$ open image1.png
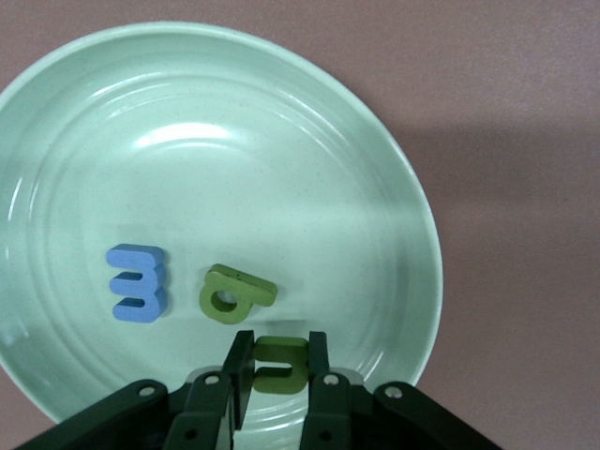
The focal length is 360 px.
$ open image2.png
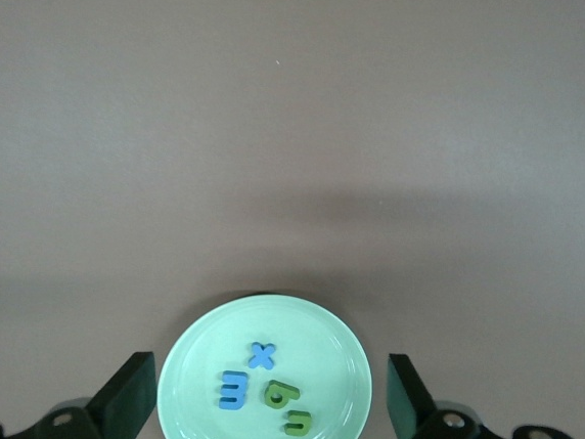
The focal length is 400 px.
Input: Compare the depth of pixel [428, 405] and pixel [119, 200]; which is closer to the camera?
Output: Pixel [428, 405].
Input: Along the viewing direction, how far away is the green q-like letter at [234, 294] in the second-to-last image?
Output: 6.3 inches.
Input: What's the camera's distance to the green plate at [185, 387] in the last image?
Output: 14.9 inches.
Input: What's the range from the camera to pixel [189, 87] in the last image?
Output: 13.8 inches.
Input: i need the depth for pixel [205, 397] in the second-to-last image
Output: 4.2 inches.
